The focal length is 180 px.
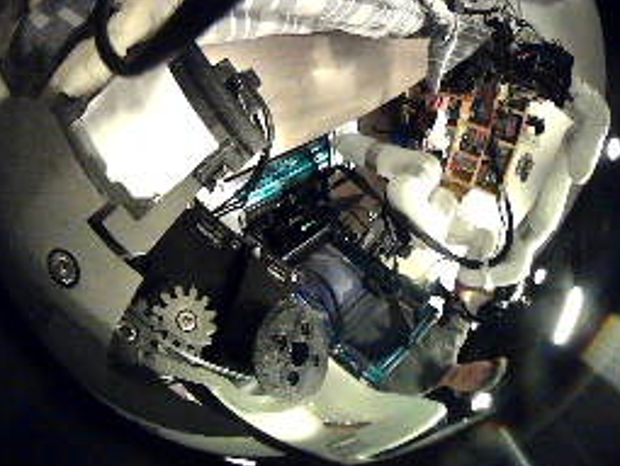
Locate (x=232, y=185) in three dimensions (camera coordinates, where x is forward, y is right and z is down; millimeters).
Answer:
(416, -186, -100)

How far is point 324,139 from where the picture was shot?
503mm

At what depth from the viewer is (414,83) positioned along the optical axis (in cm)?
49.5

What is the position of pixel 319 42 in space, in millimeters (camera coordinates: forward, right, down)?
(213, 23, -343)

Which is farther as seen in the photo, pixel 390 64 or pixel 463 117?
pixel 463 117

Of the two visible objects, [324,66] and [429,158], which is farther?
[429,158]

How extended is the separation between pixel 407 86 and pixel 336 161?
401mm

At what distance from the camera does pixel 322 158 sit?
0.552m

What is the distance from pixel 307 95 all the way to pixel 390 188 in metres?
0.273

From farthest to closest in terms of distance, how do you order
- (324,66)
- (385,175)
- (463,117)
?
1. (463,117)
2. (385,175)
3. (324,66)

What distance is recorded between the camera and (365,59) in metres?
0.297

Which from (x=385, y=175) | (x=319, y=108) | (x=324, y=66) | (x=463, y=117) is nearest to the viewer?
(x=324, y=66)

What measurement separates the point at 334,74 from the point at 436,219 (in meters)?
0.399

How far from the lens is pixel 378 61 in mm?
324

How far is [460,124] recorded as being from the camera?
1516 mm

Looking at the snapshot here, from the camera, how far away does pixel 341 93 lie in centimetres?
32.9

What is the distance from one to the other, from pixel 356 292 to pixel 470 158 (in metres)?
2.398

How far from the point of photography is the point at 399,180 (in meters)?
0.372

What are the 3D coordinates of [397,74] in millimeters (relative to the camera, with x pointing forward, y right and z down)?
(401, 305, -470)

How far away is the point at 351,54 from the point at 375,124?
171.3cm

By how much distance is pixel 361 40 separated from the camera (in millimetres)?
251

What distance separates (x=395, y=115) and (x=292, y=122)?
7.233 ft
